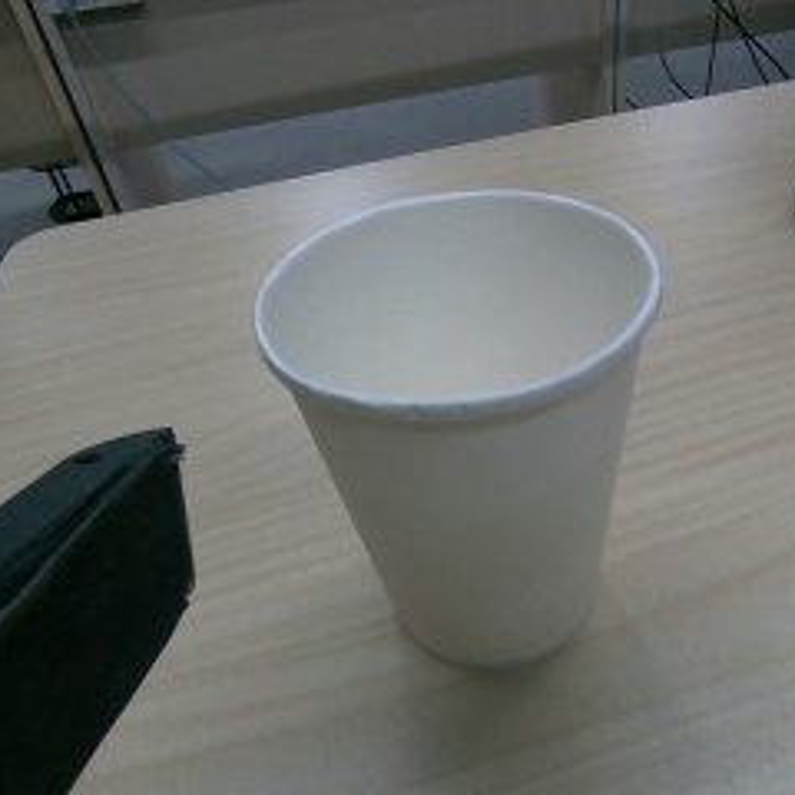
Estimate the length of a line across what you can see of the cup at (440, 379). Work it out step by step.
Actual size ~ 9.4 cm
Edge pixels: (392, 605), (481, 193)
Size in pixels = sqrt((481 - 392)**2 + (605 - 193)**2) = 422 px
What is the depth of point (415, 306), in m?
0.17
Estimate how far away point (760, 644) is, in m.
0.17
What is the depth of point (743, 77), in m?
1.94
